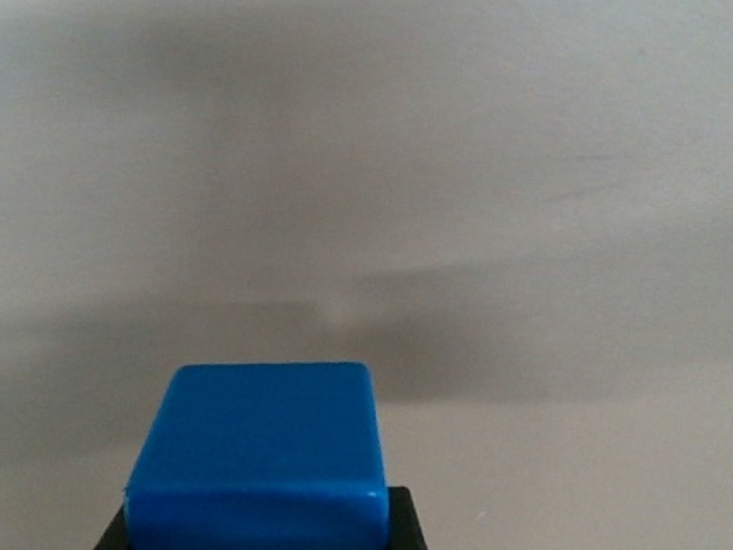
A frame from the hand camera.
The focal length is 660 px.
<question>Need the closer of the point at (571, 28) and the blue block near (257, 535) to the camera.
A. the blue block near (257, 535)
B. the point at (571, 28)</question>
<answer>A. the blue block near (257, 535)</answer>
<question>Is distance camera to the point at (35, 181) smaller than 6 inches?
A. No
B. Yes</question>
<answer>A. No</answer>
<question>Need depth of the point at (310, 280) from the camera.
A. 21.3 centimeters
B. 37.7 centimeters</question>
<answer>A. 21.3 centimeters</answer>
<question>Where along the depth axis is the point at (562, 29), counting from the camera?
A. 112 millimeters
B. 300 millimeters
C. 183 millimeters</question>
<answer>C. 183 millimeters</answer>
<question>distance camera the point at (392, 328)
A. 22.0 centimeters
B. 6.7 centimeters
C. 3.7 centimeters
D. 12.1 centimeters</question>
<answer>A. 22.0 centimeters</answer>
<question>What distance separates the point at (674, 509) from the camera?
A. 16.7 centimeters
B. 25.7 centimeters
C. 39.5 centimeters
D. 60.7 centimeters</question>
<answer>B. 25.7 centimeters</answer>
